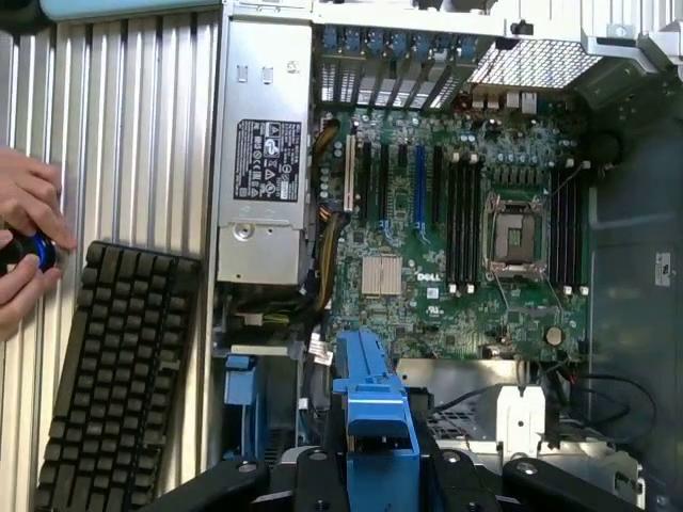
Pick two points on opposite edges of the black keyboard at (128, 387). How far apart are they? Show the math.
Physical span ~ 12.1 cm
Edges: (62, 373), (172, 397)
Span in pixels = sqrt((172 - 62)**2 + (397 - 373)**2) = 113 px
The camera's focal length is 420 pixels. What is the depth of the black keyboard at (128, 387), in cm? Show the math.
Distance = focal length * physical span / span in pixels = 420 * 12.1 / 113 = 45.0 cm
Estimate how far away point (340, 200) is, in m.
0.476
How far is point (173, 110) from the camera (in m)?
0.495
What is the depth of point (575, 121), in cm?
49.6
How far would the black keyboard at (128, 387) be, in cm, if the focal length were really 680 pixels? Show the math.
Distance = focal length * physical span / span in pixels = 680 * 12.1 / 113 = 72.8 cm
